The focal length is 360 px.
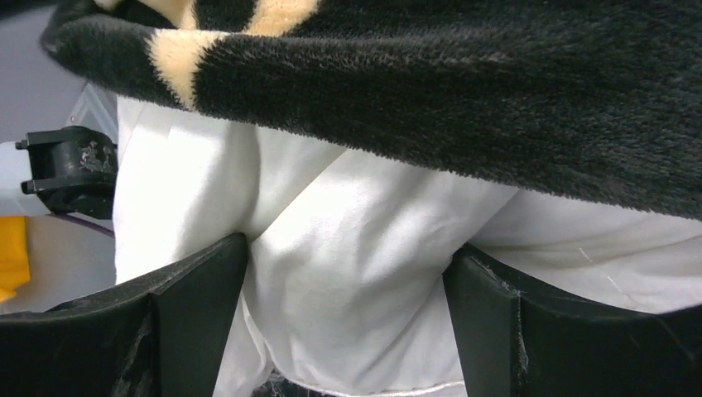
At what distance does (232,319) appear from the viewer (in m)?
0.134

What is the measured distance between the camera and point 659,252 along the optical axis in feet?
0.394

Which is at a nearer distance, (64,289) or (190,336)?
(190,336)

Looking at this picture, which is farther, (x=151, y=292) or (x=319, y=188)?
(x=319, y=188)

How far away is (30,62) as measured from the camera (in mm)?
536

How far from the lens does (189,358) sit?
99mm

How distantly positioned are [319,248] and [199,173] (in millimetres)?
50

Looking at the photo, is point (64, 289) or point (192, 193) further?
point (64, 289)

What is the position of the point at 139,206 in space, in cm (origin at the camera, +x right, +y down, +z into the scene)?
(-8.6, 0.4, 14.0)

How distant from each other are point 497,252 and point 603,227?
0.035 meters

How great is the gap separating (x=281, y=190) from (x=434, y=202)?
0.055m

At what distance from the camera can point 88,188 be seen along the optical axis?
1.184 feet

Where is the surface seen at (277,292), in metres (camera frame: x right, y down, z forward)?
(-0.029, 0.035, 0.132)

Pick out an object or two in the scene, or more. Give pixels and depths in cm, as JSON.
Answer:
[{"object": "pillow", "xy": [356, 274], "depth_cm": 12.0}]

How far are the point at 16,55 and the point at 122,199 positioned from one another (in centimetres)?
58.5

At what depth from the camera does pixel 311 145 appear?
0.123 metres

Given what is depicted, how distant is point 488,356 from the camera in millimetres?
95

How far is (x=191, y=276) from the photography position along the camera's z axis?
100 mm
